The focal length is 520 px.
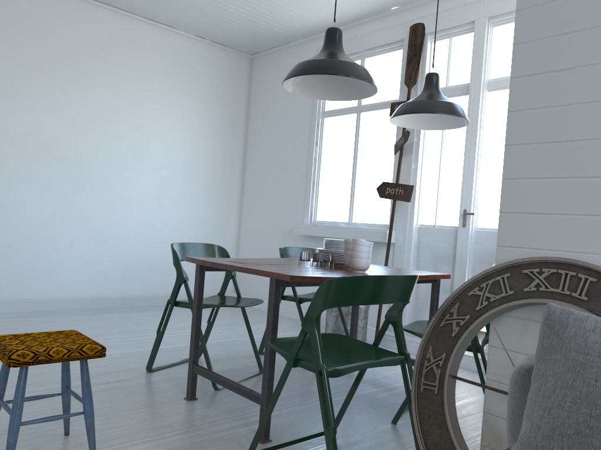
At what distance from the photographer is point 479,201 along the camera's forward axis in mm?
4982

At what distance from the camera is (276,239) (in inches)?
279

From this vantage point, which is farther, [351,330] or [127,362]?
[351,330]

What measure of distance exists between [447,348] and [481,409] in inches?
63.7

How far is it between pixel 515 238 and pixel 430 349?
624 millimetres

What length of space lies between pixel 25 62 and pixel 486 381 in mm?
5728

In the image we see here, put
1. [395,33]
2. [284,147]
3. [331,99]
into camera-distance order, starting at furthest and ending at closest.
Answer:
[284,147], [395,33], [331,99]

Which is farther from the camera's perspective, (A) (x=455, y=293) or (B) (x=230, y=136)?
(B) (x=230, y=136)

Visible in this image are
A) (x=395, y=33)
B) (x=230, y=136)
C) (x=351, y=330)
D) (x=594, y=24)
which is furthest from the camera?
(x=230, y=136)

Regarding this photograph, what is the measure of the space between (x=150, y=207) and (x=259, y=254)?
1618mm

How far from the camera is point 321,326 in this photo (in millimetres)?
6342

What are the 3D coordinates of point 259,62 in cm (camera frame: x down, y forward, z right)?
(-251, 759, -60)

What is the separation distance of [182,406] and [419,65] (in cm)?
413

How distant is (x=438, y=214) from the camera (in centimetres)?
531

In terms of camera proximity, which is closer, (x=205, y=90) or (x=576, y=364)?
(x=576, y=364)

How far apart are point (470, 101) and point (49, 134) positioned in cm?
459

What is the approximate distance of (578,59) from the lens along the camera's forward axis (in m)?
2.08

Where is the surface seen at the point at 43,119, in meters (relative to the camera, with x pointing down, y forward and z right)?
(-1.30, 5.87, -2.90)

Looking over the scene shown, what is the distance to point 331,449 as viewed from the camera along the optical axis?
220cm

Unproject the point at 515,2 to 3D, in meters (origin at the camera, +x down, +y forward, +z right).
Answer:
(-2.12, 4.73, 1.95)

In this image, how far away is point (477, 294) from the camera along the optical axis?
2276 millimetres

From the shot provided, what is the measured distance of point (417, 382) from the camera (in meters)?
2.40

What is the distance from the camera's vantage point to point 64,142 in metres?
6.04
